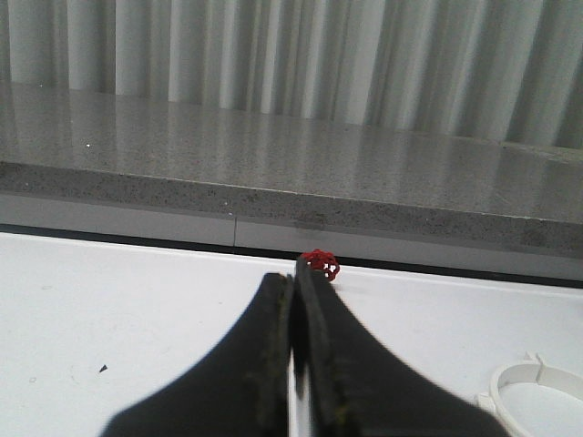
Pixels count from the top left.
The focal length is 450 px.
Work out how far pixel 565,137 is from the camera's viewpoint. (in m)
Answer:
1.12
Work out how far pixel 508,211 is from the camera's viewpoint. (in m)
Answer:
0.57
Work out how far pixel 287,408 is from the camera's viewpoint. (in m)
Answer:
0.07
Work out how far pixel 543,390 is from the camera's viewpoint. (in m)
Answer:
0.41
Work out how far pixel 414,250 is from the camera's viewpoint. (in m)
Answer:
0.59
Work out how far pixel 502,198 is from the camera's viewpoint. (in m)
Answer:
0.62
